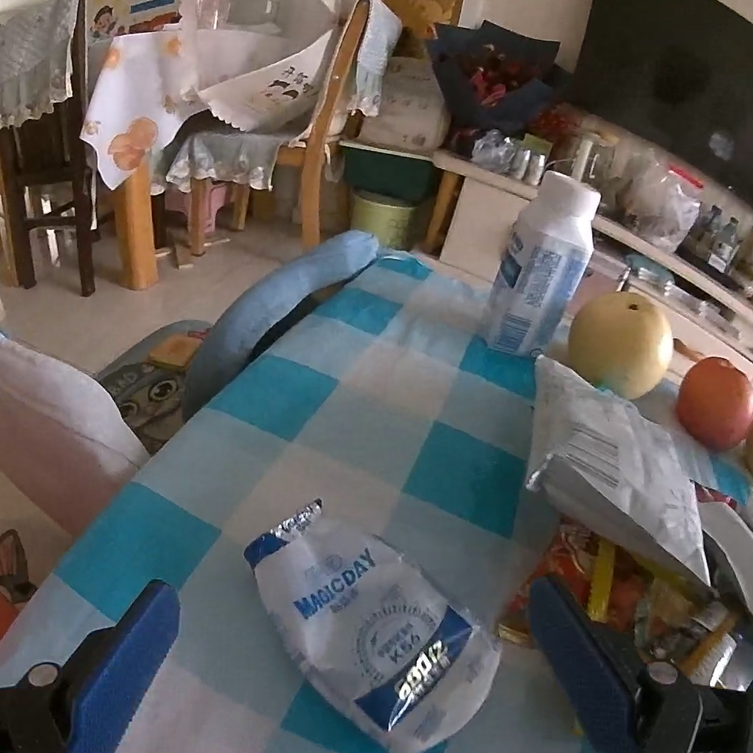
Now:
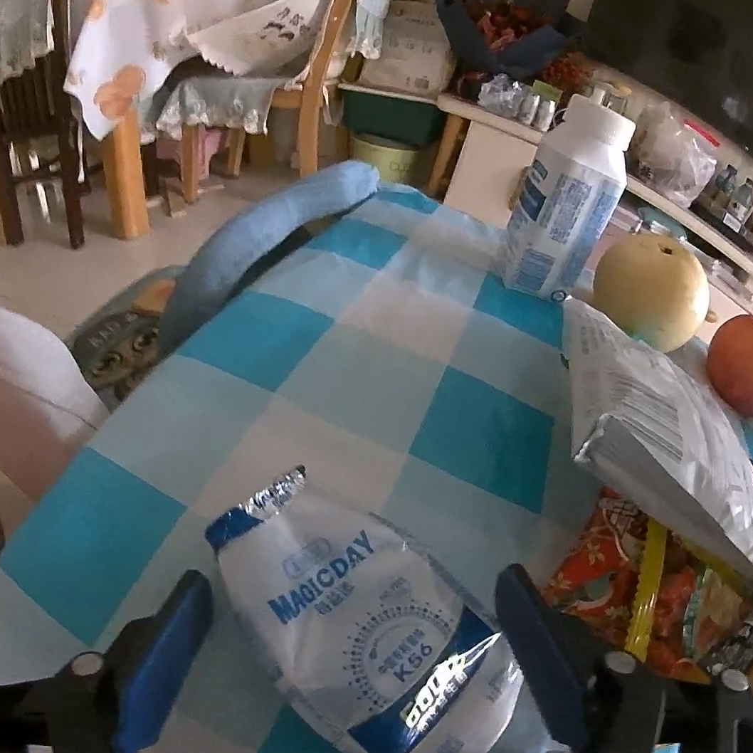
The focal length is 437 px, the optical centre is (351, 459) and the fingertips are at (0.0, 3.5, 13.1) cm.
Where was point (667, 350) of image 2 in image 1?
[632, 396]
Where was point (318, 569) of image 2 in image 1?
[332, 578]
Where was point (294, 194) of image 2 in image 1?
[302, 264]
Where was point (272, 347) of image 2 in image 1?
[287, 403]
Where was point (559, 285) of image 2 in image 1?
[536, 344]
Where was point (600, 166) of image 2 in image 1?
[568, 237]
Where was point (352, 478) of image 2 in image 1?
[358, 508]
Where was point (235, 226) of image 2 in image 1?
[251, 294]
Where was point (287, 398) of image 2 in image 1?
[302, 445]
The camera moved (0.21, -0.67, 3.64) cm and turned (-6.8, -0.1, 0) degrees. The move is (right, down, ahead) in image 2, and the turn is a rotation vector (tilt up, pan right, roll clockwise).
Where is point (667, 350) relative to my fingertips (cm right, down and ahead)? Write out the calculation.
Same point in image 1: (632, 396)
Lens distortion: too large to triangulate
Depth by eye ≈ 22.6 cm
Right of the camera ≈ 20.8 cm
Down from the camera ≈ -7.2 cm
From the fingertips = (right, down, depth) - fingertips = (20.8, -7.2, 22.6) - (0.0, 3.5, 13.1) = (20.8, -10.7, 9.5) cm
Is that point where the fingertips would close? no
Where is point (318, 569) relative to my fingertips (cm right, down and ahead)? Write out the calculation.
Same point in image 1: (332, 578)
Lens distortion: small
Without the rotation = (332, 578) rotated by (6.8, 0.1, 0) degrees = (333, 524)
Disparity in y = 524 - 569 = -45 px
Pixels from centre = 524 - 459 = 65 px
Depth = (focal length * move down - pixels from centre * move ahead) / disparity = (437 * (-0.67) - 65 * 3.64) / (-45) = (-292.79 - 236.6) / (-45) = -529.39 / (-45) = 11.8 cm
Right of the camera = (x - centre x) * depth / focal length = (318 - 351) * 11.8 / 437 = -0.9 cm
Down from the camera = (y - centre y) * depth / focal length = (569 - 459) * 11.8 / 437 = 3.0 cm
From the fingertips = (right, down, depth) - fingertips = (-0.9, 3.0, 11.8) - (0.0, 3.5, 13.1) = (-0.9, -0.5, -1.3) cm
Is that point where the fingertips would close? yes
